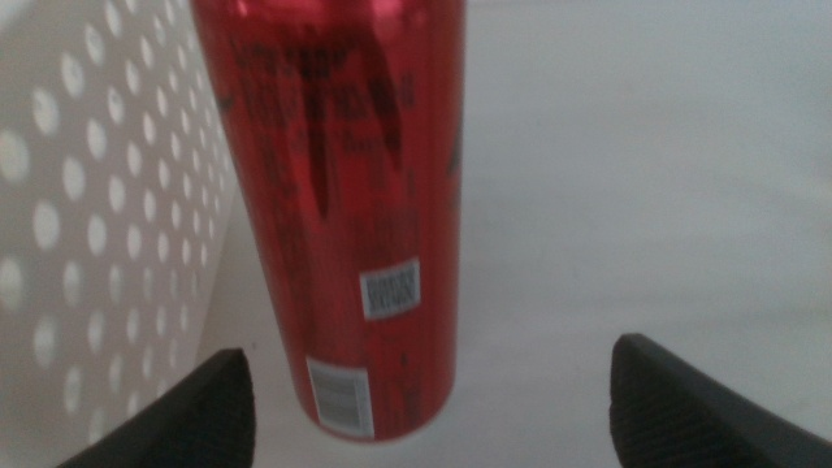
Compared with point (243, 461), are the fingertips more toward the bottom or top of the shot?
top
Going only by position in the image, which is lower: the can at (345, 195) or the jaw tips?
the jaw tips
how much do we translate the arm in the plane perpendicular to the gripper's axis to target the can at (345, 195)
20 millimetres left, 33 millimetres up
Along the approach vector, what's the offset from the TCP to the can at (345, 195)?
roughly 23 millimetres
